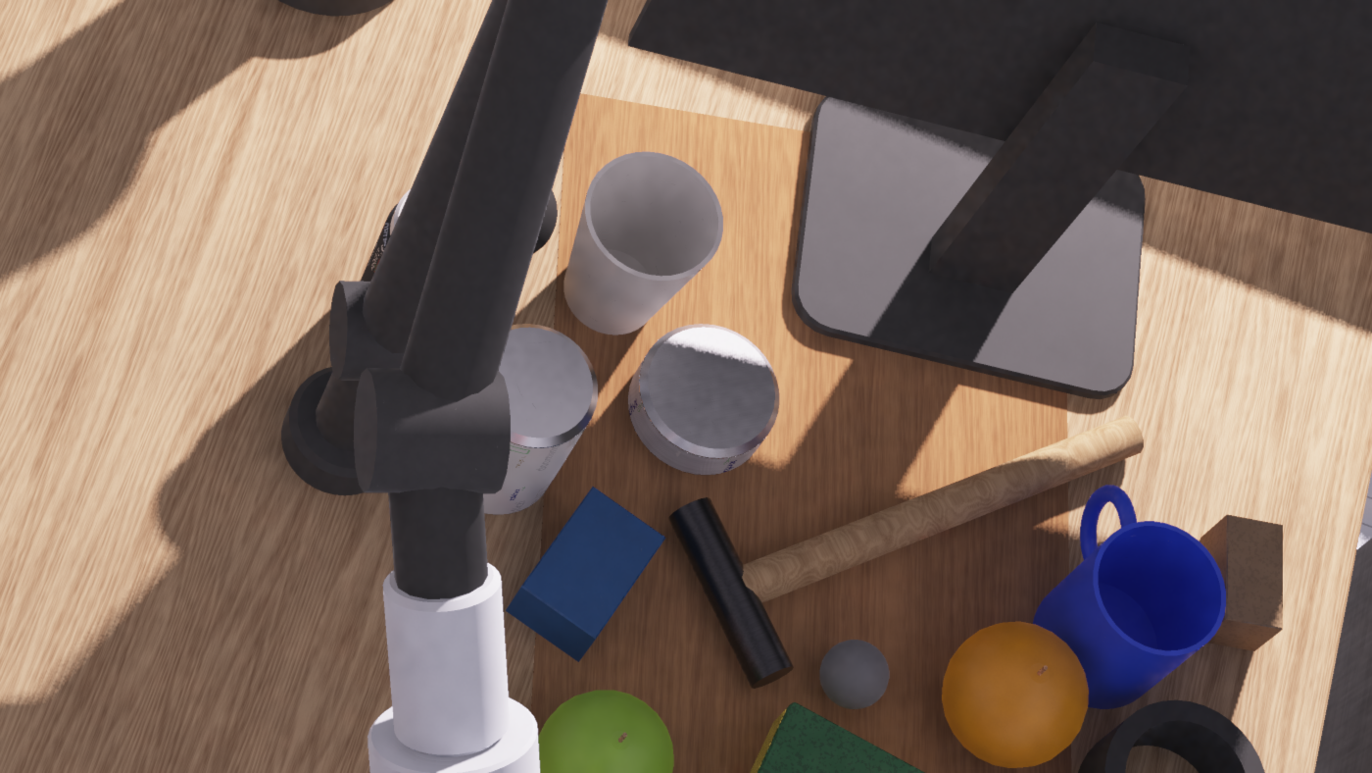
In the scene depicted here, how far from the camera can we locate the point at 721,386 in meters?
1.95

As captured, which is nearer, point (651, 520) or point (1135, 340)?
point (651, 520)

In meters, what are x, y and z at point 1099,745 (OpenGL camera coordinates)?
(0.239, -0.208, -1.943)

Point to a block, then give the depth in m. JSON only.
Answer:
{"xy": [585, 574], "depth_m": 1.875}

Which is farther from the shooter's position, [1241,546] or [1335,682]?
[1335,682]

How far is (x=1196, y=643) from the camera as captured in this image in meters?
1.92

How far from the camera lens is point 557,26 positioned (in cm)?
138.2

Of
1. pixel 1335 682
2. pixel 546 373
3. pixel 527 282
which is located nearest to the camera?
pixel 546 373

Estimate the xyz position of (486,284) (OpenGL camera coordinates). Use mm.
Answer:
(-83, 42, -1392)

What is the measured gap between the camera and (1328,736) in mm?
2504

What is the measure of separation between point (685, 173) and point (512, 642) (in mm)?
286

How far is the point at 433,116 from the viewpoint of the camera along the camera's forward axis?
2013mm

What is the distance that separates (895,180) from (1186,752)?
0.39m

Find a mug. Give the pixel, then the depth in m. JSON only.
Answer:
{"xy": [1141, 598], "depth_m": 1.999}

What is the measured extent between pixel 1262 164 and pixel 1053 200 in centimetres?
12.2

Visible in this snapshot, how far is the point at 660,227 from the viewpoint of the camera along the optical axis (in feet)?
6.47

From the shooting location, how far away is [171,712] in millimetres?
1823

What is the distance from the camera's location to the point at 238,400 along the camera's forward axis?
1.91 metres

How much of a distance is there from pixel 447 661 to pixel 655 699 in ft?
1.57
